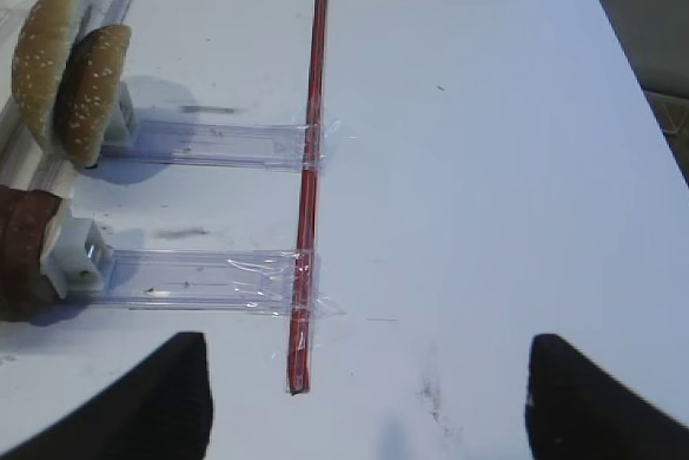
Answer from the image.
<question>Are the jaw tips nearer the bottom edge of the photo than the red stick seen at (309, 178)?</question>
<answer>Yes.</answer>
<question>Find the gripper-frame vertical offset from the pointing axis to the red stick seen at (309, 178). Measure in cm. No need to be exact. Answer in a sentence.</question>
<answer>Shift 4 cm down.</answer>
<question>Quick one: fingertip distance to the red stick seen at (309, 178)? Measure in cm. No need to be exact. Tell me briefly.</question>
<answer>roughly 25 cm</answer>
